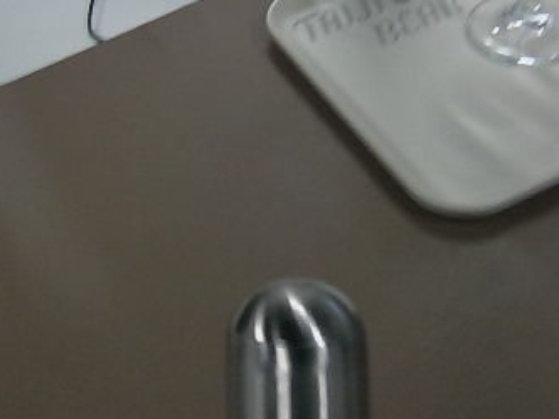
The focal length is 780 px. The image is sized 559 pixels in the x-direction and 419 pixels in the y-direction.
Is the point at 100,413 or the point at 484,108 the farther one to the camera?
the point at 484,108

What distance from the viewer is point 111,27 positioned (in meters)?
0.71

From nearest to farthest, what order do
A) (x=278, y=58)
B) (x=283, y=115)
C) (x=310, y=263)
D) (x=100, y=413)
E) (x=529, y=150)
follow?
(x=100, y=413) → (x=310, y=263) → (x=529, y=150) → (x=283, y=115) → (x=278, y=58)

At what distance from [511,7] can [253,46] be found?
0.535 ft

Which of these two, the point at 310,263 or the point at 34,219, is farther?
the point at 34,219

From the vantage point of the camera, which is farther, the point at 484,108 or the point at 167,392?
the point at 484,108

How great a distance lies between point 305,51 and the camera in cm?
49.8

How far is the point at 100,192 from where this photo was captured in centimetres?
44.4

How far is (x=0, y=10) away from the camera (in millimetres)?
754

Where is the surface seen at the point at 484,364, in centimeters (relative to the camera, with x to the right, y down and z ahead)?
(9.1, 6.9, 35.4)

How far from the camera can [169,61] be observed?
510 millimetres

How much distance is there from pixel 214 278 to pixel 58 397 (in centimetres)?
9.5

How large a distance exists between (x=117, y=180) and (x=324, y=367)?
13.76 inches

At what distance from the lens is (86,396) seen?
0.36 metres

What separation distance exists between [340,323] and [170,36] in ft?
1.43

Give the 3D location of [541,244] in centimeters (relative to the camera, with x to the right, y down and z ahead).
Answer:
(12.8, 1.7, 39.0)

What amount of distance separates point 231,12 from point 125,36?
74 mm

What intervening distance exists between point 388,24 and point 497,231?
17.4 cm

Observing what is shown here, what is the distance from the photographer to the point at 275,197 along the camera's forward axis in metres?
0.43

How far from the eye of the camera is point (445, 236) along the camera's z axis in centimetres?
39.9

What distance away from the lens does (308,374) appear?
11.5 centimetres

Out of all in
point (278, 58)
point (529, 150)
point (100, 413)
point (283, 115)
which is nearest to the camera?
point (100, 413)

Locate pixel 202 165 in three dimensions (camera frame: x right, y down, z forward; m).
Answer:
(-0.044, -0.025, 0.448)
